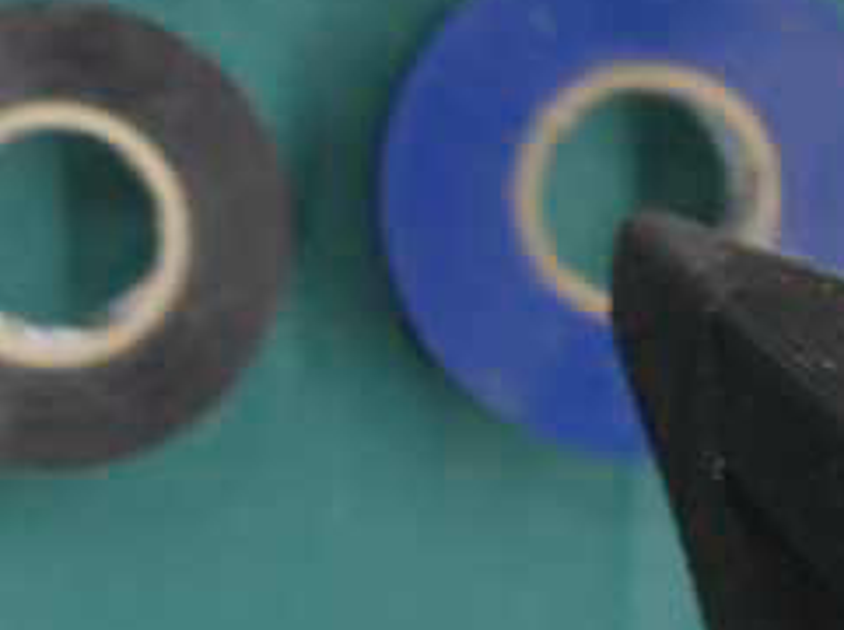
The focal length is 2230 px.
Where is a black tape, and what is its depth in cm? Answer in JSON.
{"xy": [5, 411], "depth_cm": 31.4}
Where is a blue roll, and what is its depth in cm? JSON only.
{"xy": [691, 22], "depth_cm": 31.6}
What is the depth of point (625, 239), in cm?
16.0
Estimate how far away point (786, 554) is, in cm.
13.7
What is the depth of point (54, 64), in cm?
31.4
